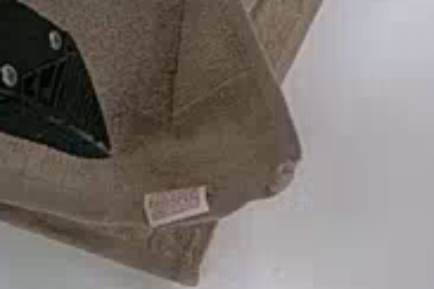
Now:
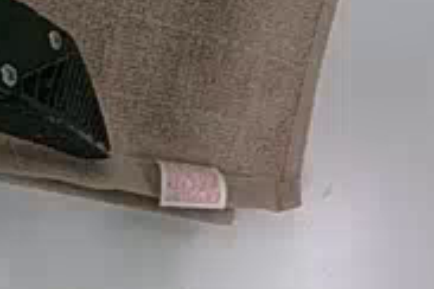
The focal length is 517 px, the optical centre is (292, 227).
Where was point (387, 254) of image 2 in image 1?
out of view
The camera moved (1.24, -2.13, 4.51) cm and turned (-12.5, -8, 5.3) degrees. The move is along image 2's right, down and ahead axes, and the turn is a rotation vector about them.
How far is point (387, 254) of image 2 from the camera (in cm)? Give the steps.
Same point in image 1: out of view, so can't triangulate
Depth by eye ≈ 29.2 cm
